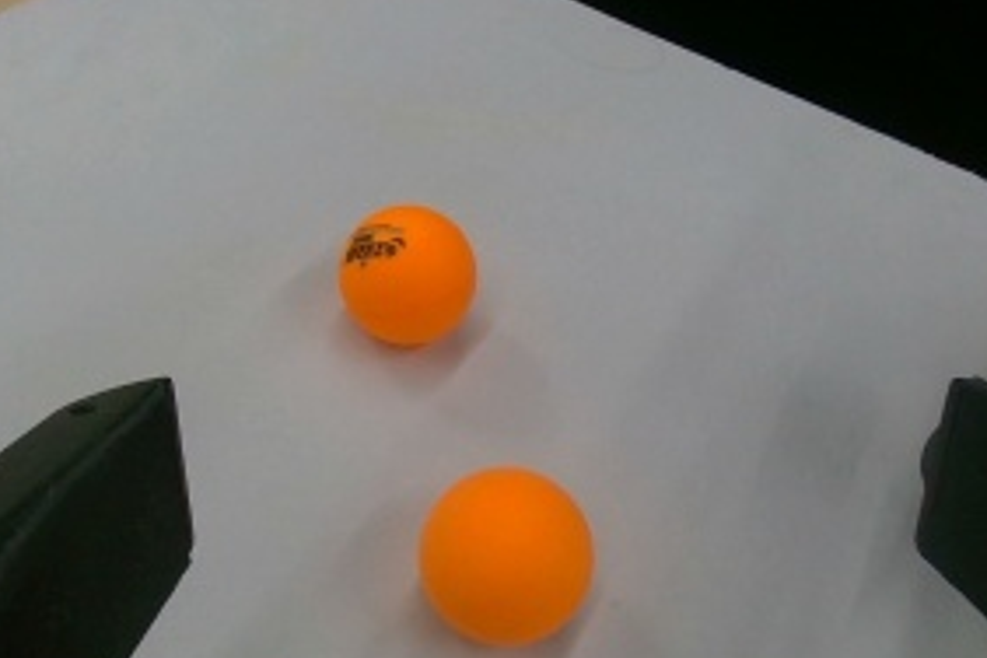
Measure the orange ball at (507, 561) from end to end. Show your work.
Physical size ≈ 3.9 cm
Opposite edges: (507, 470), (507, 645)
Apparent size = 645 - 470 = 175 px
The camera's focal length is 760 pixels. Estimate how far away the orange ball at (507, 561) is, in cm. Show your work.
Distance from the camera = focal length * physical size / apparent size = 760 * 3.9 / 175 = 16.9 cm
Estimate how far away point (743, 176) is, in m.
0.310
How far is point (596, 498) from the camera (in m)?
0.214
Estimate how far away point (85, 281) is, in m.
0.228
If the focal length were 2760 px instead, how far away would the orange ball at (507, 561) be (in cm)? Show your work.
Distance from the camera = focal length * physical size / apparent size = 2760 * 3.9 / 175 = 61.5 cm
